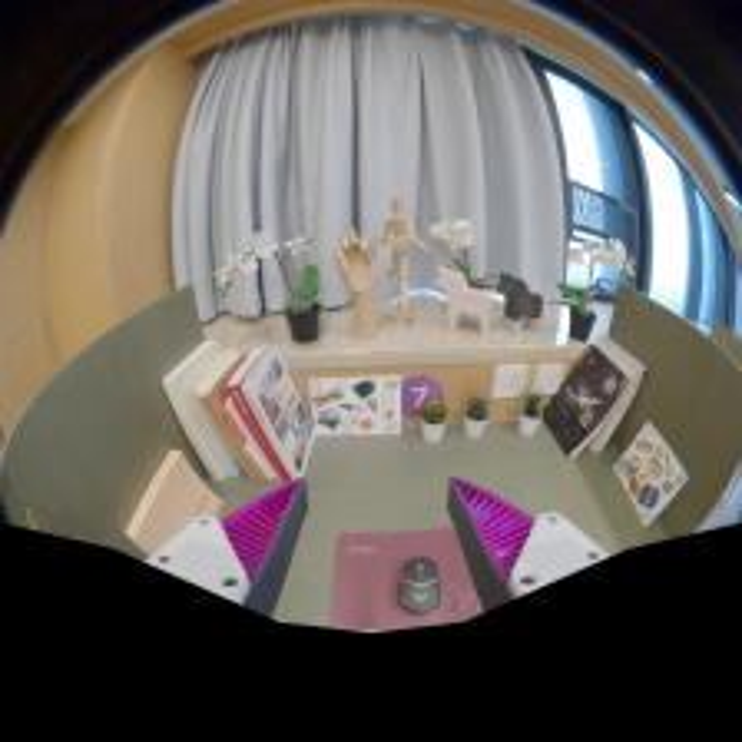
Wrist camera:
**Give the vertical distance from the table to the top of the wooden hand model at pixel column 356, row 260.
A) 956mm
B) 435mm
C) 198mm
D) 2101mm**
B

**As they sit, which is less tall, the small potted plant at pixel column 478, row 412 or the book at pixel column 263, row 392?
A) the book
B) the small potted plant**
B

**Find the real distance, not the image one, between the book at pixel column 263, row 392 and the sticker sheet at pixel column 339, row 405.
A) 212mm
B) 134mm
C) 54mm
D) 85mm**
A

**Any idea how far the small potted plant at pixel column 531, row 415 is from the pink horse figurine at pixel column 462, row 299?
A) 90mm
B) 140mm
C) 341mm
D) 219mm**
C

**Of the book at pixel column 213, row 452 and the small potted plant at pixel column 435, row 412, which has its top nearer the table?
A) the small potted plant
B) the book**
A

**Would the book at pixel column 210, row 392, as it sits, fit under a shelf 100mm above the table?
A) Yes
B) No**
B

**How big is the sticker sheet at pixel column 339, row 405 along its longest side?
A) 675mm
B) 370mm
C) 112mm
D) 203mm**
D

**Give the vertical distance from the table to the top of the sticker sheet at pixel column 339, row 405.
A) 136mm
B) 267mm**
A

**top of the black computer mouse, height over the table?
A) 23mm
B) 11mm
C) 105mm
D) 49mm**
D

